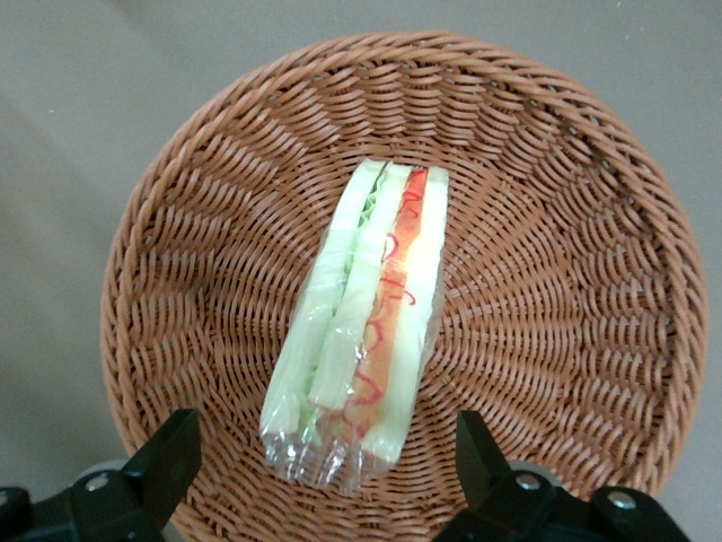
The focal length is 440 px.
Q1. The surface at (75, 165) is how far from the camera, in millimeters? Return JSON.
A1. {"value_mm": 263}

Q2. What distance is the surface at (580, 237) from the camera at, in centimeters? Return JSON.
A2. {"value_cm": 23.7}

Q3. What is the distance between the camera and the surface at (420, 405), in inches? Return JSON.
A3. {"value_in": 10.0}

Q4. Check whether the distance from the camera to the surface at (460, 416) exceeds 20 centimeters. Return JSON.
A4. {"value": false}

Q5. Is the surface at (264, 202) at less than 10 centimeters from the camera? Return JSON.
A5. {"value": false}

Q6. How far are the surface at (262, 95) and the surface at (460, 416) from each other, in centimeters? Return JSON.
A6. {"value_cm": 16.4}

